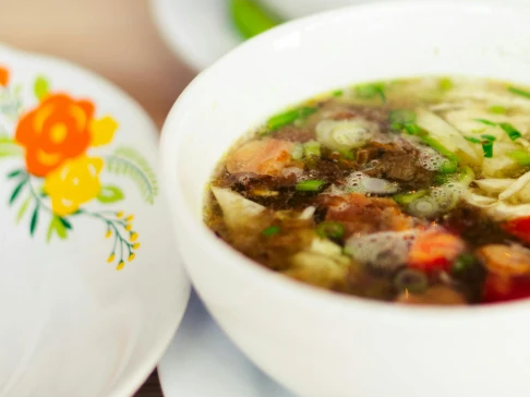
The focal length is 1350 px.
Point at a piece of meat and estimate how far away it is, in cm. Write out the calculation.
Location: (365, 214)
Endpoints: (321, 202), (413, 221)
Size in the image = √((413 - 321)² + (221 - 202)²) = 94 px
Real size ≈ 2.5 cm
Depth = focal length · real size / size in the image = 1350 · 2.5 / 94 = 35.9 cm
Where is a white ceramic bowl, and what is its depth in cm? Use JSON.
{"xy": [440, 343], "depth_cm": 29.6}
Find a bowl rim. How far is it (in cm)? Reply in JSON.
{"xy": [431, 314], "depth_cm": 29.2}
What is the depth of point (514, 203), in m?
0.36
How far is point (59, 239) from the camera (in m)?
0.41
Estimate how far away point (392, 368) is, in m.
0.30
